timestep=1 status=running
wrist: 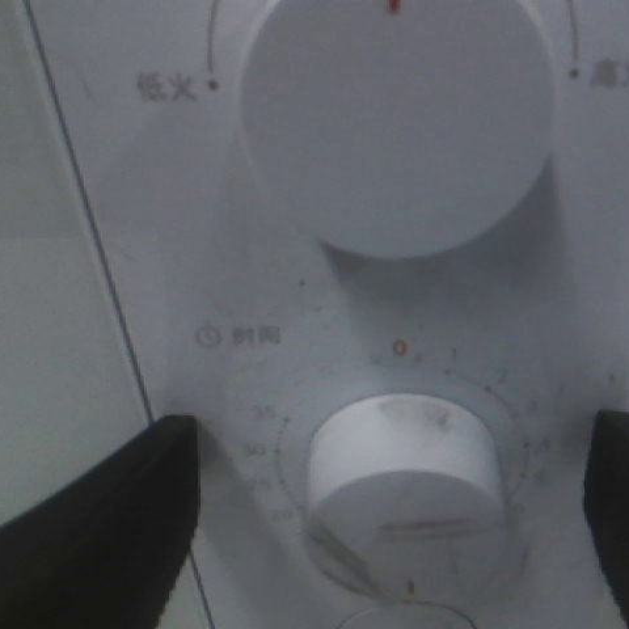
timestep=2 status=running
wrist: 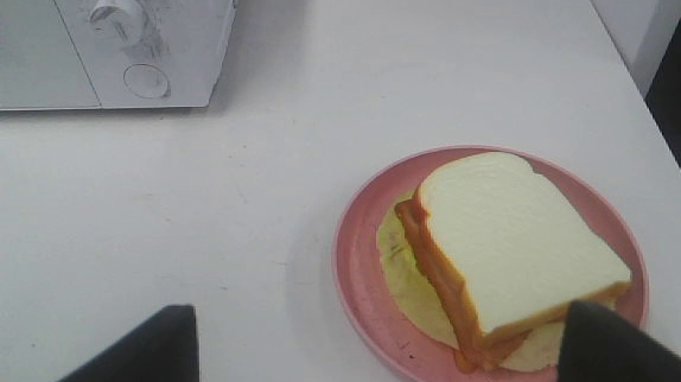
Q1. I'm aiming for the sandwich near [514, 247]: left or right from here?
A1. right

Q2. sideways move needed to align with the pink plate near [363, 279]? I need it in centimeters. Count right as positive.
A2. -0.6

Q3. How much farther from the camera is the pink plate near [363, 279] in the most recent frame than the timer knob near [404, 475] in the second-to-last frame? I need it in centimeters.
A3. 29.9

